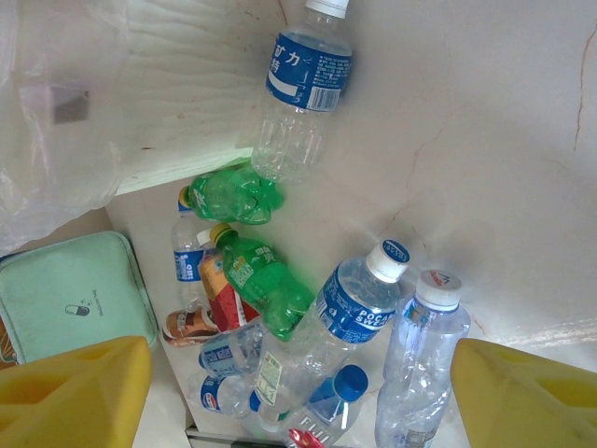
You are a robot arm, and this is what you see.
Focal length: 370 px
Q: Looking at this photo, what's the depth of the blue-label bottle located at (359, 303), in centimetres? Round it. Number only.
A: 29
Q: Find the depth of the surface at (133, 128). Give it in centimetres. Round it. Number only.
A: 25
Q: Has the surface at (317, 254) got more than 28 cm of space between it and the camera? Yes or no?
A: Yes
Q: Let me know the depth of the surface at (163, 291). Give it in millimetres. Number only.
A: 702
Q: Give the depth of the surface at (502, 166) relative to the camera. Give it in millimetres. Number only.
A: 253
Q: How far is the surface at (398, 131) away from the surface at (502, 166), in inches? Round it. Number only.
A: 3
